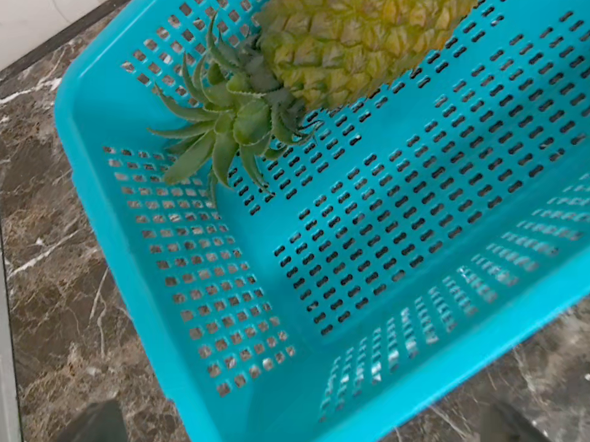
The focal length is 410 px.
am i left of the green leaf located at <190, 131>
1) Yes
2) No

2) No

